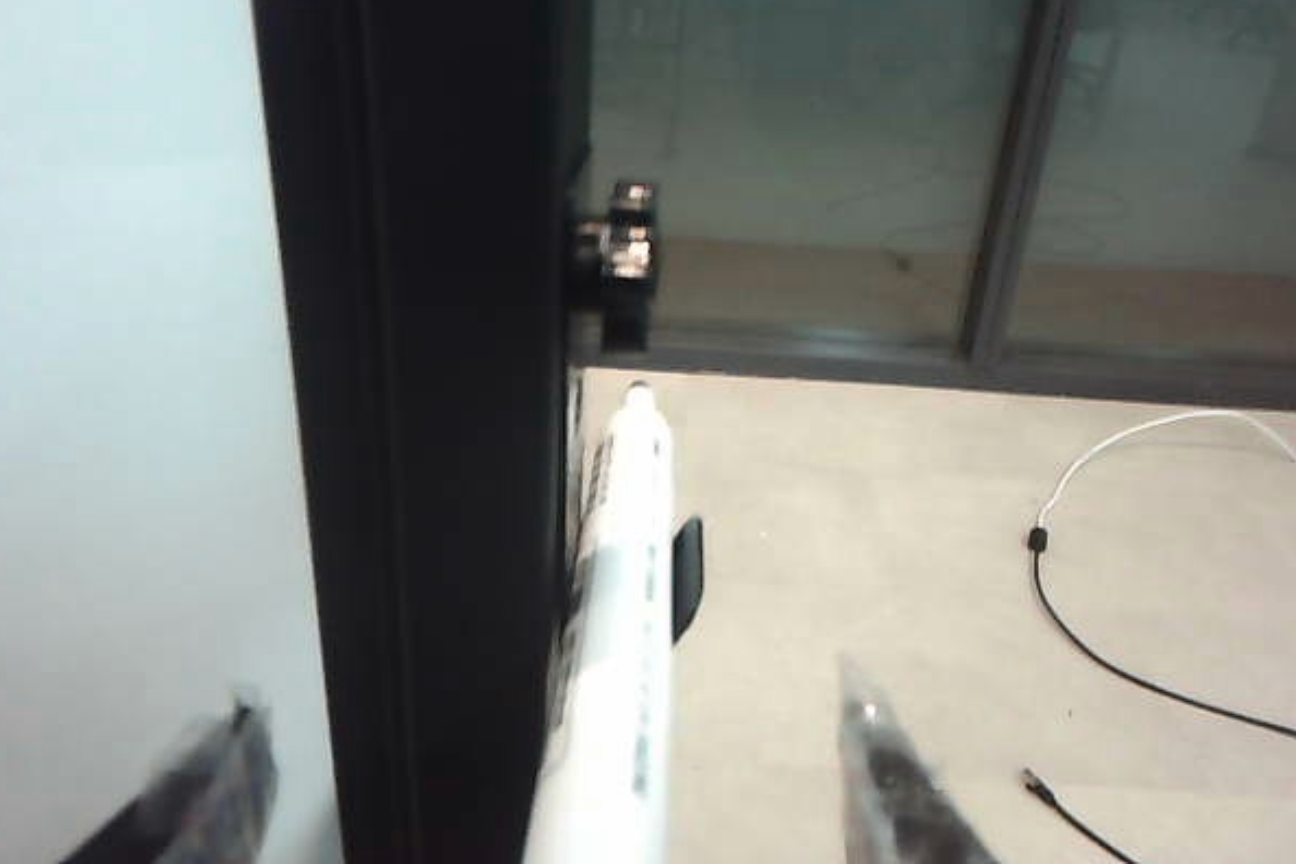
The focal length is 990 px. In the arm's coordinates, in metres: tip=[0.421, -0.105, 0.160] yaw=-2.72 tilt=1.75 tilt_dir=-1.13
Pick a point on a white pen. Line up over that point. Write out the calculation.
White pen: at (625, 670)
Going straight down, the gripper lands at: (550, 834)
Gap right in the image ≈ 0.007 m
Gap up in the image ≈ 0.024 m
Image right, in the arm's axes = (cos(yaw), sin(yaw)) = (cos(-2.72), sin(-2.72)) = (-0.912, -0.409)
Image up, in the arm's axes = (-sin(yaw), cos(yaw)) = (0.409, -0.912)
Move = gap right × image right + gap up × image up = 0.007 × (-0.912, -0.409) + 0.024 × (0.409, -0.912) = (0.003, -0.025) m
Target = tip + move = (0.421, -0.105) + (0.003, -0.025) = (0.424, -0.130) m
Distance to move = √(0.003² + (-0.025)²) = 0.025 m
Lined up already (within 0.02 m)? 0.025 ≥ 0.02, so no
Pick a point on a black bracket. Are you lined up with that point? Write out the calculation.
Black bracket: at (625, 265)
Going straight down, the gripper lands at: (550, 834)
Gap right in the image ≈ 0.003 m
Gap up in the image ≈ 0.040 m
Image right, in the arm's axes = (cos(yaw), sin(yaw)) = (cos(-2.72), sin(-2.72)) = (-0.912, -0.409)
Image up, in the arm's axes = (-sin(yaw), cos(yaw)) = (0.409, -0.912)
Move = gap right × image right + gap up × image up = 0.003 × (-0.912, -0.409) + 0.040 × (0.409, -0.912) = (0.014, -0.038) m
Target = tip + move = (0.421, -0.105) + (0.014, -0.038) = (0.435, -0.143) m
Distance to move = √(0.014² + (-0.038)²) = 0.040 m
Lined up (within 0.02 m)? 0.040 ≥ 0.02, so no
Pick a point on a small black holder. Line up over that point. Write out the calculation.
Small black holder: at (684, 577)
Going straight down, the gripper lands at: (550, 834)
Gap right in the image ≈ 0.014 m
Gap up in the image ≈ 0.052 m
Image right, in the arm's axes = (cos(yaw), sin(yaw)) = (cos(-2.72), sin(-2.72)) = (-0.912, -0.409)
Image up, in the arm's axes = (-sin(yaw), cos(yaw)) = (0.409, -0.912)
Move = gap right × image right + gap up × image up = 0.014 × (-0.912, -0.409) + 0.052 × (0.409, -0.912) = (0.008, -0.053) m
Target = tip + move = (0.421, -0.105) + (0.008, -0.053) = (0.429, -0.158) m
Distance to move = √(0.008² + (-0.053)²) = 0.054 m
Lined up already (within 0.02 m)? 0.054 ≥ 0.02, so no
